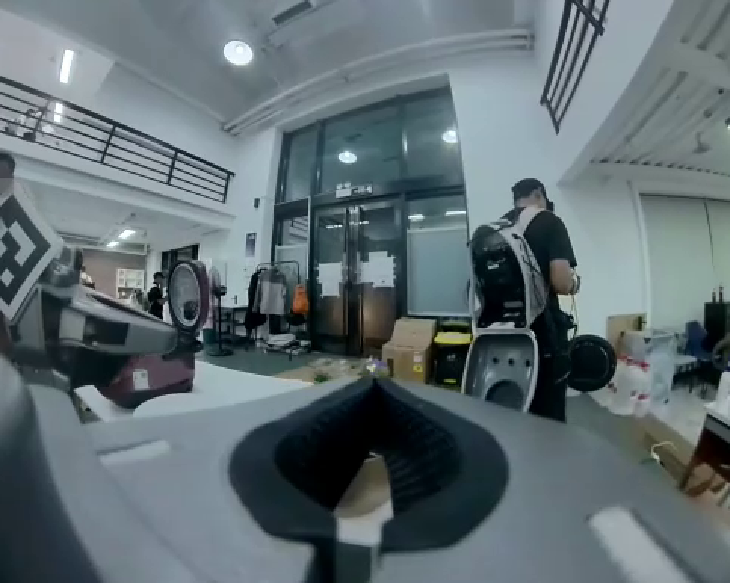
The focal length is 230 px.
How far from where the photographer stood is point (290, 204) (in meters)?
4.043

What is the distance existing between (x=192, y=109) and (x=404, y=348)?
5898 millimetres

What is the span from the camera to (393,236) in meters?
3.302

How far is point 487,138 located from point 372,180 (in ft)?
6.096

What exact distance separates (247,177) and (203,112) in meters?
1.794

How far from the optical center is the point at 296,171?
165.25 inches

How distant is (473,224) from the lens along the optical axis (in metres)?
2.580

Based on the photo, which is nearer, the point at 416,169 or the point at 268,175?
the point at 416,169

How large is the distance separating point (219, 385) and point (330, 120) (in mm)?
4828

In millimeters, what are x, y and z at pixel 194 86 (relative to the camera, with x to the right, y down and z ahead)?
(-3380, -3803, 2813)

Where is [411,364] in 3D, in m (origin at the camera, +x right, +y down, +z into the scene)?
(0.483, 0.773, 2.333)

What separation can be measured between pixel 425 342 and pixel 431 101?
12.538ft

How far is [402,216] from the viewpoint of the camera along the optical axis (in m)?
3.223

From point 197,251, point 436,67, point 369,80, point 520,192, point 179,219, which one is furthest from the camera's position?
point 197,251

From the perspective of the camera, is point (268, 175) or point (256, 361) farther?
point (268, 175)

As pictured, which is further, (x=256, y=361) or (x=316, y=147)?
(x=316, y=147)

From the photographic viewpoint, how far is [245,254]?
416.7cm

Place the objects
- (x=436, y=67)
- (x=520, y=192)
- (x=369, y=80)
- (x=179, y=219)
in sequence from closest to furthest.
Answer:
(x=520, y=192) < (x=436, y=67) < (x=369, y=80) < (x=179, y=219)

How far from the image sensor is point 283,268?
385.7 centimetres

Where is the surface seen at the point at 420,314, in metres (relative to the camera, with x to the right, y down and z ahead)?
(0.794, 0.342, 3.208)

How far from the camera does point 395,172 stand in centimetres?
329.1

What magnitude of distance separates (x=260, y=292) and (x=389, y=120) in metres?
3.694

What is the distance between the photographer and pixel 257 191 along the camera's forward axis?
13.407 ft
